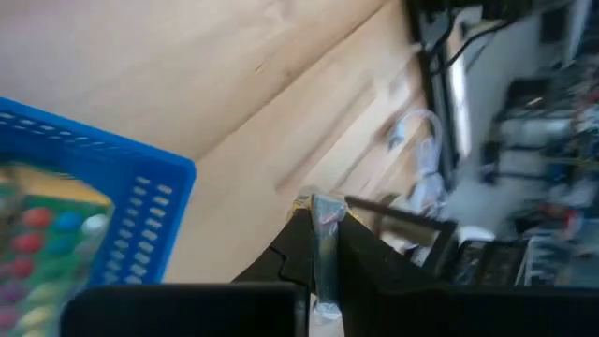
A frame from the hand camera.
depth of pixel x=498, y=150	3775 mm
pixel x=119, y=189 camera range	198 mm
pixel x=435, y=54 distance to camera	470 mm
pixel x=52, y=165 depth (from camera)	171 mm
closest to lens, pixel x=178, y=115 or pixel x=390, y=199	pixel x=178, y=115
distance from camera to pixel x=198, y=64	225 mm
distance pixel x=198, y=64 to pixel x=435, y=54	393 mm
